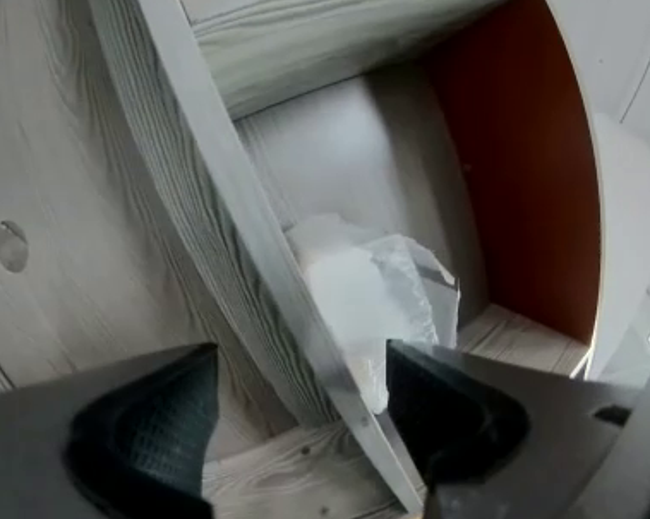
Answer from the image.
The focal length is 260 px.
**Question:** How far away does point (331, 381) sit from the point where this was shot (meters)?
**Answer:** 0.093 m

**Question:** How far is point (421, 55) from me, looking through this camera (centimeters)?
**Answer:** 19.7 cm

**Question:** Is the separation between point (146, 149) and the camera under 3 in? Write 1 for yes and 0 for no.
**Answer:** 0

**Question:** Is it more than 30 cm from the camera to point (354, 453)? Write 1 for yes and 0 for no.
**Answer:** 0

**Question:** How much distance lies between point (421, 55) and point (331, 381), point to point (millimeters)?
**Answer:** 275 mm

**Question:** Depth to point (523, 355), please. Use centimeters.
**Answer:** 22.6 cm

